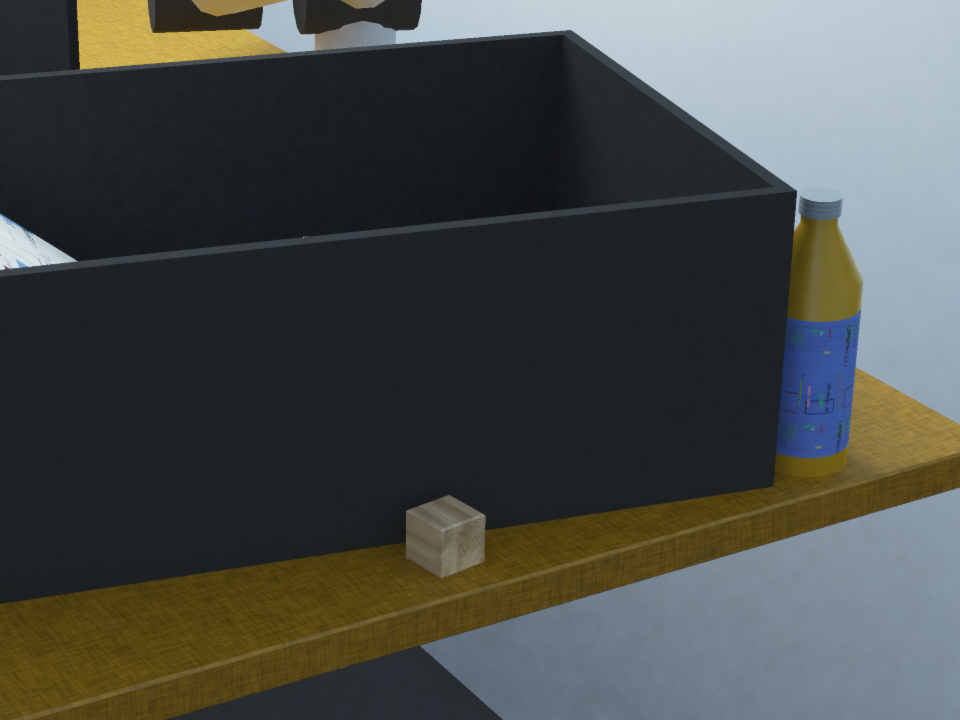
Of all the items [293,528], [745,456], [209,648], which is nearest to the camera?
[209,648]

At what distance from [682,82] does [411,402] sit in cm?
90.8

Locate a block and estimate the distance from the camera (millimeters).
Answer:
(445,536), 1522 millimeters

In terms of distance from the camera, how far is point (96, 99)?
1.793 meters

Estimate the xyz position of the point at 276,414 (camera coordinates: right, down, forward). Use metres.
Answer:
(-0.129, 0.035, 1.508)

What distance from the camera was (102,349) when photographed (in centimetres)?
144.9

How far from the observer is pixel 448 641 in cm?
303.5

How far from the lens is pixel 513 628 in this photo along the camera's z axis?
288.0cm

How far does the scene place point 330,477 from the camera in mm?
1539

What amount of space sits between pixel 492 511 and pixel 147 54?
1.150 metres

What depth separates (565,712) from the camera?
281.0 centimetres

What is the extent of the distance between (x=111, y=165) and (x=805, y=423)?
0.567 metres

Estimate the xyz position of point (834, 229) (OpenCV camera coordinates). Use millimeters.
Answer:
(244, -90, 1632)

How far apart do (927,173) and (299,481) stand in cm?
77.9

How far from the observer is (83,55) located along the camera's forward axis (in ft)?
8.471

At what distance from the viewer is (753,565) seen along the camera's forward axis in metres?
2.417

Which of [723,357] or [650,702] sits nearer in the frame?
[723,357]

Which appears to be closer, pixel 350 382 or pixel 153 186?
pixel 350 382
